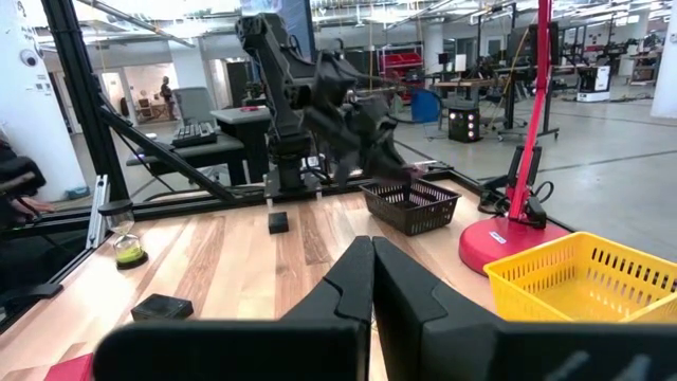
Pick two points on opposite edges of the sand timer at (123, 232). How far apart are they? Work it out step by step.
Physical span ≈ 10.6 cm
Opposite edges: (113, 201), (135, 266)
Span in the image = √((135 − 113)² + (266 − 201)²) = 69 px
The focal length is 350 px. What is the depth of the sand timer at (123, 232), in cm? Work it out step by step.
Depth = focal length × physical span / span in the image = 350 × 10.6 / 69 = 53.8 cm
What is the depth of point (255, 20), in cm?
67.6
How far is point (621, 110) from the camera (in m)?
5.236
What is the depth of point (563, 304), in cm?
36.3
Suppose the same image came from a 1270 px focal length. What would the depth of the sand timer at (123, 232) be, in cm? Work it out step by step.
Depth = focal length × physical span / span in the image = 1270 × 10.6 / 69 = 195.1 cm
